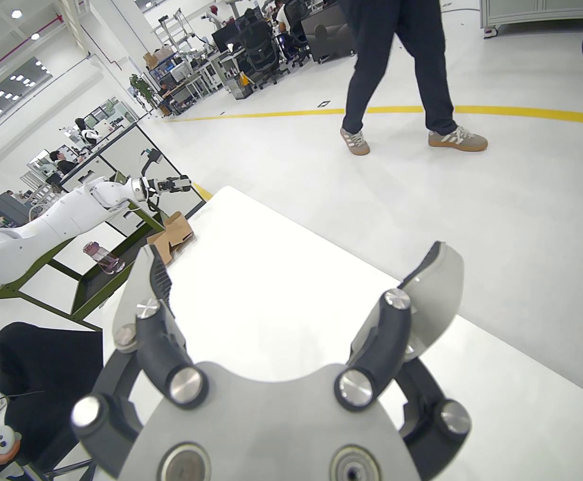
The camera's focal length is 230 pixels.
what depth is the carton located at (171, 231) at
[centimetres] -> 67.1 centimetres
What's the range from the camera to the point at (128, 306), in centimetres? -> 8.2 centimetres
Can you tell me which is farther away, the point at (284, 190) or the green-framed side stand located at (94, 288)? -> The point at (284, 190)
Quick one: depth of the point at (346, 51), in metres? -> 3.072 metres
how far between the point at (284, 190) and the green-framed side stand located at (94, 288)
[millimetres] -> 1328 millimetres
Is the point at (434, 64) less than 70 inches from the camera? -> Yes
